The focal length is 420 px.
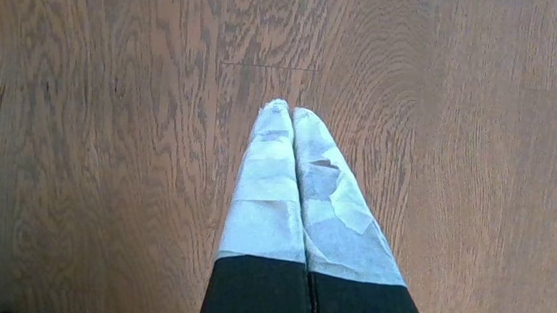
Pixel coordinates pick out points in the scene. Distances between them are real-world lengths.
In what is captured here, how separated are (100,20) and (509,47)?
0.544 meters

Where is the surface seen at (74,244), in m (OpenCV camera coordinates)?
(-0.283, 0.122, 0.566)

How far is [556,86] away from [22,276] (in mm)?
782

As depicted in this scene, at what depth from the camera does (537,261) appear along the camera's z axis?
62.8 centimetres

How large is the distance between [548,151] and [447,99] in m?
0.163

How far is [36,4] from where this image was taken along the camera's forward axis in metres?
0.516

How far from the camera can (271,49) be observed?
549 millimetres

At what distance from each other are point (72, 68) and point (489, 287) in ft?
2.157

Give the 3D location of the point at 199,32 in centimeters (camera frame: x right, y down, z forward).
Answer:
(-10.4, -16.2, 53.8)

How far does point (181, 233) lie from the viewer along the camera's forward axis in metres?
0.575

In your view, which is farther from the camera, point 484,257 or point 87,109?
point 484,257

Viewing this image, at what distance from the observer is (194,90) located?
54.9cm

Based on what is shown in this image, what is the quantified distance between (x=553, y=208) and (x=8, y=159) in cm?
76.0

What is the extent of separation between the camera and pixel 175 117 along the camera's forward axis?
552 millimetres

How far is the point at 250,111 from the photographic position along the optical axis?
557 mm

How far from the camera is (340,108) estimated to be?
1.862 ft

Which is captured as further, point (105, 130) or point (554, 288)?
point (554, 288)

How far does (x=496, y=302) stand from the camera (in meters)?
0.633

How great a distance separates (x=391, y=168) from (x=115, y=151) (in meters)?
0.375

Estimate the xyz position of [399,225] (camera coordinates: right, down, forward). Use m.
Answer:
(0.168, 0.097, 0.601)
